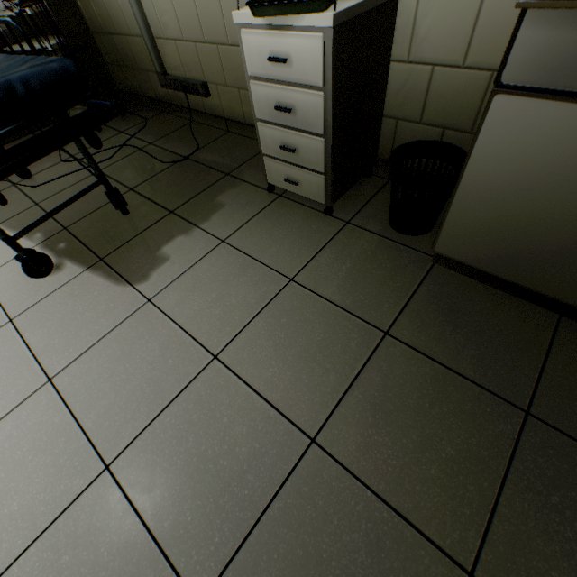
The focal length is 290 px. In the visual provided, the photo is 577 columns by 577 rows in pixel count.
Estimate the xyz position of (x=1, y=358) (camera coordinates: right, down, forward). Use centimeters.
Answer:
(-130, 32, 131)

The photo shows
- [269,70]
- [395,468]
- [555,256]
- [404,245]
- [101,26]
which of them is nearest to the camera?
[395,468]

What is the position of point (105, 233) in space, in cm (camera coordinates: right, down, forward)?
(-115, -35, 180)

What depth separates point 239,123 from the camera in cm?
235

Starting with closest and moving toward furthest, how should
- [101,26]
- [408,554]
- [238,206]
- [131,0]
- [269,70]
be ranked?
[408,554] < [269,70] < [238,206] < [131,0] < [101,26]

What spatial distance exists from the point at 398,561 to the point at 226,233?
5.00ft

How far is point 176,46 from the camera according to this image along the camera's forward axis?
7.41 feet

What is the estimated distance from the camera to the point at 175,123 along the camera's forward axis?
9.00ft

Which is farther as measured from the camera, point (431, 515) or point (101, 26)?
point (101, 26)

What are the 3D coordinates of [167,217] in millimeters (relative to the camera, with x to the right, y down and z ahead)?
(-770, -449, 1832)

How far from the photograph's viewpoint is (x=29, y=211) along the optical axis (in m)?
2.06

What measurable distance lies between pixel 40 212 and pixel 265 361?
6.74 ft

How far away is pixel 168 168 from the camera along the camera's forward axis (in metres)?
2.23

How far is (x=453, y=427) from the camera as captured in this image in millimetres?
944

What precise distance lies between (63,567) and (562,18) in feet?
6.23

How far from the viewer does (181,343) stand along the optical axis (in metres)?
1.25

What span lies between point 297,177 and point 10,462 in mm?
1705

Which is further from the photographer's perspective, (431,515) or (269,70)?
(269,70)

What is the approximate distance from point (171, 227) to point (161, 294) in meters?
0.52

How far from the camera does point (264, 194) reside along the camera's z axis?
1872 millimetres

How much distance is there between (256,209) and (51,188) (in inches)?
67.5

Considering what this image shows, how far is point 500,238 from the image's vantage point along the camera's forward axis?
3.44 ft

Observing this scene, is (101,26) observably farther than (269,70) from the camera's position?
Yes
